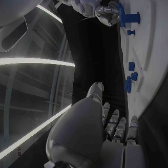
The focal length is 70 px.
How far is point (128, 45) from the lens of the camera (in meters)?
0.221

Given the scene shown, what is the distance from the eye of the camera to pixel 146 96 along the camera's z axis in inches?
4.16

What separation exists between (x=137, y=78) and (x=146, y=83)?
0.037 metres

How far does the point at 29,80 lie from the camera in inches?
77.80

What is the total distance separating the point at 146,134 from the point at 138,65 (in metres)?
0.126

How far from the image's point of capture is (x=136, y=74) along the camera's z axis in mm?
141

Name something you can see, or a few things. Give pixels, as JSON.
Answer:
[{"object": "board", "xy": [167, 48]}]

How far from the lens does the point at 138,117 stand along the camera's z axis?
14.3 centimetres

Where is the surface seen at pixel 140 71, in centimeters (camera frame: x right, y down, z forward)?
(12.6, -2.7, 12.6)

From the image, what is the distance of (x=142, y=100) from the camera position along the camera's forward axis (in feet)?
0.409

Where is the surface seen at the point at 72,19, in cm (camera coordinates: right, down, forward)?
(-21.6, -96.5, 110.3)

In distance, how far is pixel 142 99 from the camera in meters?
0.122

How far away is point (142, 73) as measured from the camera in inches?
4.76
